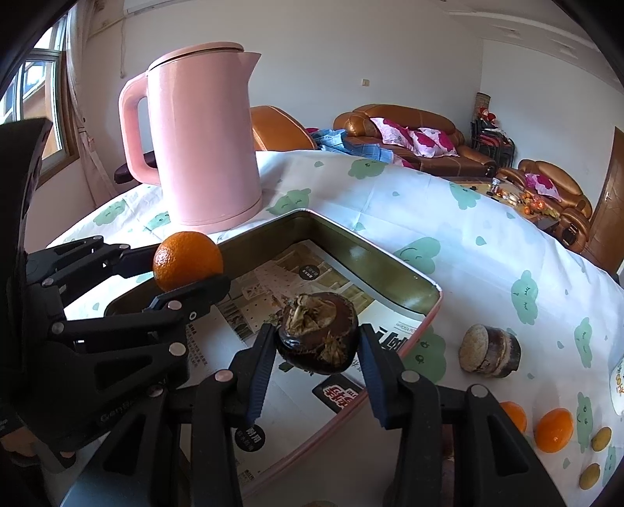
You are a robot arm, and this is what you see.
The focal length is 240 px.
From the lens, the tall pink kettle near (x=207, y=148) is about 22.2 centimetres away.
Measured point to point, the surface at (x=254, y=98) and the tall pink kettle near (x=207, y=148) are 224.2 centimetres apart.
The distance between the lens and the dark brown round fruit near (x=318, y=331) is 10.6 centimetres.
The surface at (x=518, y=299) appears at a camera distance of 19.6 centimetres.
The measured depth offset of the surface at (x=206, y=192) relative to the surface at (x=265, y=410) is 12.1 centimetres.
